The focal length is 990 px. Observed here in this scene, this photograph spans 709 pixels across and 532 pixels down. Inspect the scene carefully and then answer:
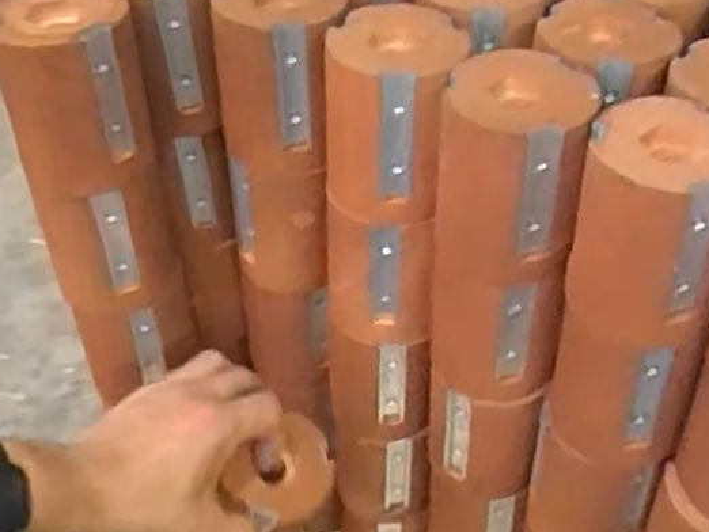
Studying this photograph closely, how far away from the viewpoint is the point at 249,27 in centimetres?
54.7

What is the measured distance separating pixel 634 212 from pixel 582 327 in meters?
0.097

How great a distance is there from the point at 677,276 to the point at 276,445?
0.928 ft

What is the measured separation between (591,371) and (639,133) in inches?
5.61

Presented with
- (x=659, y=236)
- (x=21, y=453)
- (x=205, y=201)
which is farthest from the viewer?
(x=205, y=201)

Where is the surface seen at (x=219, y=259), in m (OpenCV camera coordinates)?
(-0.096, -0.004, 0.707)

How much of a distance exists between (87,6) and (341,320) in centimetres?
23.8

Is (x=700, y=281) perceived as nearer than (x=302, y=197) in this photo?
Yes

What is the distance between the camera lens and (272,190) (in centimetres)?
61.4

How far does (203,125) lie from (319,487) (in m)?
0.243

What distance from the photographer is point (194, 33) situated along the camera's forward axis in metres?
0.595

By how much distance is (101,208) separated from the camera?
597 mm

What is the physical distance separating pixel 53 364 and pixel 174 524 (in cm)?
99.1

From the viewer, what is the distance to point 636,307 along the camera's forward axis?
0.487 m

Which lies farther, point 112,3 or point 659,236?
point 112,3

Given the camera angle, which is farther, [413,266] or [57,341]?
[57,341]

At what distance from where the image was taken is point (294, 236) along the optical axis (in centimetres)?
62.9

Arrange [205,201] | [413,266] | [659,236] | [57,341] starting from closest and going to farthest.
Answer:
[659,236]
[413,266]
[205,201]
[57,341]

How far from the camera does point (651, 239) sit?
45.3 centimetres

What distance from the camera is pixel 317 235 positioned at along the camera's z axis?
622mm

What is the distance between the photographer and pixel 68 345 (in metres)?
1.505

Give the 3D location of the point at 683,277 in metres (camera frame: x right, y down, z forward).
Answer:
(0.157, 0.005, 0.466)

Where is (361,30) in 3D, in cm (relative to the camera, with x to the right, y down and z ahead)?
(0.4, -12.7, 53.5)
